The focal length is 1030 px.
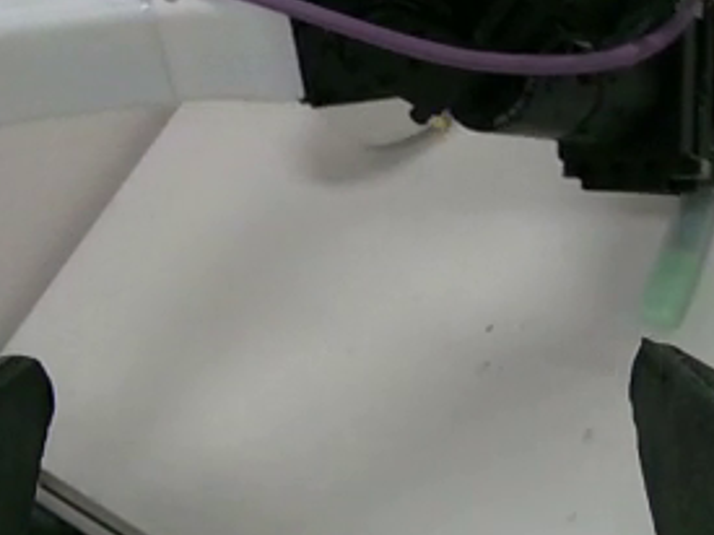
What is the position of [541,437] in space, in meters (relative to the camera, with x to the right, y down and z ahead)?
(0.100, 0.092, 0.555)

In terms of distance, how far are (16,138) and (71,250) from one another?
12.5cm

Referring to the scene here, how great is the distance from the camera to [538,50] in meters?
0.421

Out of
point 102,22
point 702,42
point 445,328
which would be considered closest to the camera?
point 102,22

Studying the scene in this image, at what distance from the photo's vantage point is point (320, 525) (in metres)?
0.610

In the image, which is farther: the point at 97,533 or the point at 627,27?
the point at 97,533

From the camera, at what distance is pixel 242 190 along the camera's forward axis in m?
0.890

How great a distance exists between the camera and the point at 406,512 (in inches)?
22.83

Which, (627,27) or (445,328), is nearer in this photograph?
(627,27)

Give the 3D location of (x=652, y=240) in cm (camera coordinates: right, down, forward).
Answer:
(17.1, -1.6, 59.0)

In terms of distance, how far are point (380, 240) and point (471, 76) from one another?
320mm

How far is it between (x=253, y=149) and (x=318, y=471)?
37.2 centimetres

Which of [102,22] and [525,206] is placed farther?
[525,206]

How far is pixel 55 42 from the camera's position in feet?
1.375

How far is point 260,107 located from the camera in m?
0.962

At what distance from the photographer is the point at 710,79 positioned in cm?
51.1

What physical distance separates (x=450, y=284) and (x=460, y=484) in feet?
0.480

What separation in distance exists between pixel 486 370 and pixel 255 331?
0.708 ft

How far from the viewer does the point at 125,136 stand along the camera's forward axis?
3.483 feet

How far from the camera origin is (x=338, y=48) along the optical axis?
414 mm

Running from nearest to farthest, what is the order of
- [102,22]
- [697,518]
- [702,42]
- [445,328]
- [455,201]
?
[697,518]
[102,22]
[702,42]
[445,328]
[455,201]

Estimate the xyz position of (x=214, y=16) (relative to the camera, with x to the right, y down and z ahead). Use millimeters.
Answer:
(-57, -100, 409)

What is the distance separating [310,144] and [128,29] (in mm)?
459
